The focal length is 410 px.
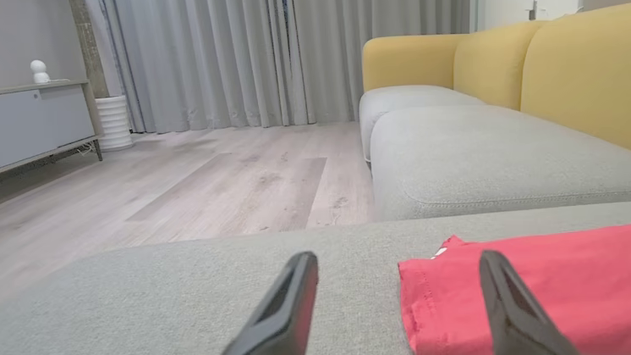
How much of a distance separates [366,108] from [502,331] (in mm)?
2214

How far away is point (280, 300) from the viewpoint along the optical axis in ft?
0.30

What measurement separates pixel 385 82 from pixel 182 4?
1.91m

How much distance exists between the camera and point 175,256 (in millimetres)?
460

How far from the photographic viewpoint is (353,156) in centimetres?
245.8

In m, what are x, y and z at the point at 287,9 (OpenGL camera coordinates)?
(-0.205, 1.351, -3.630)

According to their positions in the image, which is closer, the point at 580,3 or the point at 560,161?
the point at 560,161

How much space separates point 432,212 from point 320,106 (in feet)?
10.58

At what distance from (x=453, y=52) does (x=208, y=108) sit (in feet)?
7.21

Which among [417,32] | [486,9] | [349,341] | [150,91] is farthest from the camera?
[150,91]

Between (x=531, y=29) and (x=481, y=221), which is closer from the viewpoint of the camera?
(x=481, y=221)

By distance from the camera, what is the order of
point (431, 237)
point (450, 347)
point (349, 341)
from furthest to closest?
point (431, 237) > point (349, 341) > point (450, 347)

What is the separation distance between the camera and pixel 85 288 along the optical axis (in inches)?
16.34

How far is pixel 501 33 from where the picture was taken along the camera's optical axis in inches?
72.76

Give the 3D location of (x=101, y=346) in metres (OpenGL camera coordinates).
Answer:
(-0.151, -0.121, -0.308)

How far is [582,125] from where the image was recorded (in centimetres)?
108.4

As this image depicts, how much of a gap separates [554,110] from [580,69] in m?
0.19

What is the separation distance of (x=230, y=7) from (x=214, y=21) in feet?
0.58

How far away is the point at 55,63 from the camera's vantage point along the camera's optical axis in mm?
3139

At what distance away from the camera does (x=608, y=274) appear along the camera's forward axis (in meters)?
0.23

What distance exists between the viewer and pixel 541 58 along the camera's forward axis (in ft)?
4.52

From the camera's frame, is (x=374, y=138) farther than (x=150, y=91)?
No

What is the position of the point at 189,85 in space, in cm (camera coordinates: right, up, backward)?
(-103.6, 76.1, -387.8)
